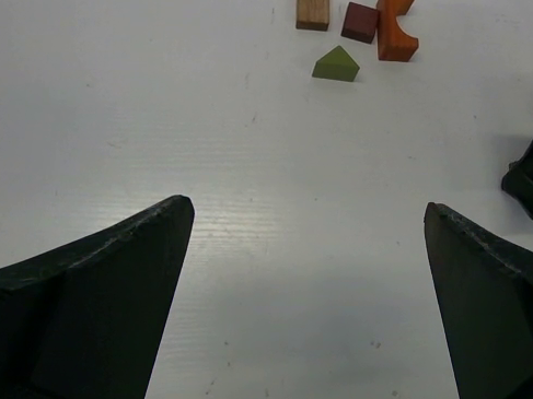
Q: Looking at this photo's reflection in a mirror, which side of the picture is the orange arch on, left or right?
A) left B) right
A: A
Q: To slide the orange arch away from the centre of the photo, which side of it should I push, right or left?
A) right B) left
A: B
